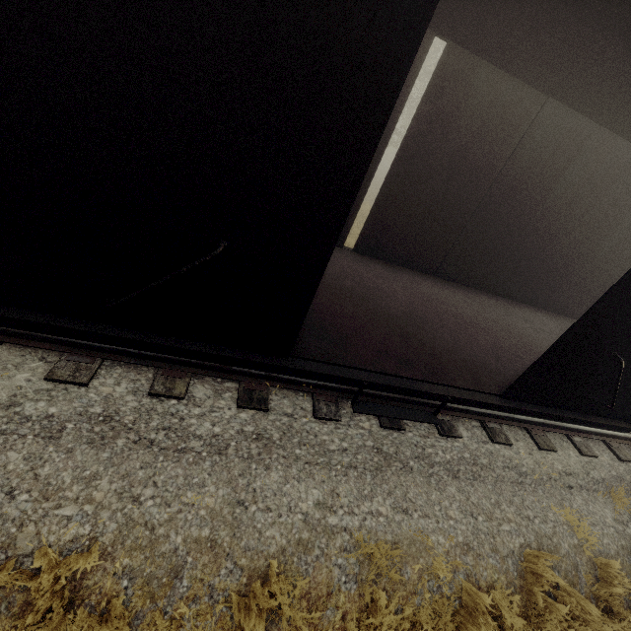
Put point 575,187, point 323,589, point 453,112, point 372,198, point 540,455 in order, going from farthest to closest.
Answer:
point 372,198, point 575,187, point 540,455, point 453,112, point 323,589

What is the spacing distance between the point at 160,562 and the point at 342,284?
385cm

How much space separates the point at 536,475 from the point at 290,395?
411cm

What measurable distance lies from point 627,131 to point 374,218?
432cm

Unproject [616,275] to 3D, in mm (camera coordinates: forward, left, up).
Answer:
(7270, -6940, 920)

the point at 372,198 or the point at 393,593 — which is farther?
the point at 372,198

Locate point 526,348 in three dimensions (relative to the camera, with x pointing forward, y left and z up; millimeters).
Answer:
(5445, -3650, -570)

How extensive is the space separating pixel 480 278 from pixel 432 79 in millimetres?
3979

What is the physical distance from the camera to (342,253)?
5.94 meters

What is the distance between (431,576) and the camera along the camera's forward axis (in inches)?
138

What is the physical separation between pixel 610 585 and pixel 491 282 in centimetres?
515

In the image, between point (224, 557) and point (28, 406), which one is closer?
point (224, 557)

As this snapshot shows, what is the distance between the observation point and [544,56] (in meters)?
4.20

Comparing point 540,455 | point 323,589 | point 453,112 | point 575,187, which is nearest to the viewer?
point 323,589

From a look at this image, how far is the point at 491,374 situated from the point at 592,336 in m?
1.22

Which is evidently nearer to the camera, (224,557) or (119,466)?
(224,557)

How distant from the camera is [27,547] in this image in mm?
2537

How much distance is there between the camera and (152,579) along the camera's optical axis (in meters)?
2.71

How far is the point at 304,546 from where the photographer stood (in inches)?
127

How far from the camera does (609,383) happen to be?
396 cm

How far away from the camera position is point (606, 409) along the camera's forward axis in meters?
4.33

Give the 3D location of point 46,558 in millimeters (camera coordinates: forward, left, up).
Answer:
(2432, 2071, -1873)

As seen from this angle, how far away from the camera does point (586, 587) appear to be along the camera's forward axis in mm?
4105
